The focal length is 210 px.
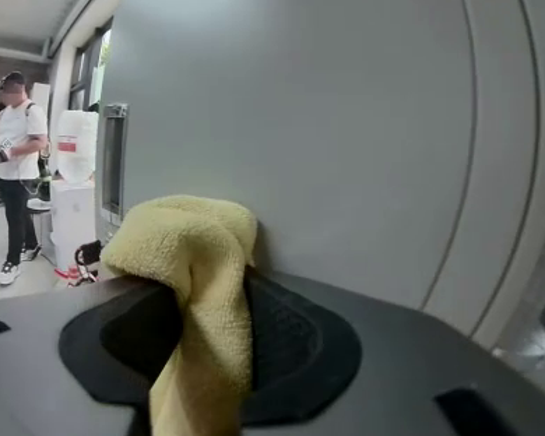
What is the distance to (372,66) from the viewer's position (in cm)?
7.2

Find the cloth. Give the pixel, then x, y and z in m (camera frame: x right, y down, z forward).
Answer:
[189,282], at (-0.035, 0.030, 0.088)

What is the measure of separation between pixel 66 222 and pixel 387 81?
163.9 centimetres

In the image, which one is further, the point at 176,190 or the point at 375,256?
the point at 176,190

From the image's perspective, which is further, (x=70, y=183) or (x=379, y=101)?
(x=70, y=183)

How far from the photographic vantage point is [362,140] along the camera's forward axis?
82 mm

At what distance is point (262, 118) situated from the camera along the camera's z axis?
0.307ft

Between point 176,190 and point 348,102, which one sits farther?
point 176,190

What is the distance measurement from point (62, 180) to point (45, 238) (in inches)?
49.36

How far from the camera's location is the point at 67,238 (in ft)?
3.34

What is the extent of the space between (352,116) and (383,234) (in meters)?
0.05

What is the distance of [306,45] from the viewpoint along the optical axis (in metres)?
0.08

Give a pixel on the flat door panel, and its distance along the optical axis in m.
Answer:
[324, 88], 0.081 m

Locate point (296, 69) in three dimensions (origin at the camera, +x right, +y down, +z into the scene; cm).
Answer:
(1.5, -6.6, 8.2)

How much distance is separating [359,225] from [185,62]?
0.437 ft

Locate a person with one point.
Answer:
(17, 173)

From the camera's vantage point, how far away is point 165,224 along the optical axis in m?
0.08

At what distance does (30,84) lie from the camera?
1643 millimetres

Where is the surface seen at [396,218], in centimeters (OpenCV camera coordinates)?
(4.9, 0.2, 8.5)

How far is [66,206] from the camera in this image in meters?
0.94
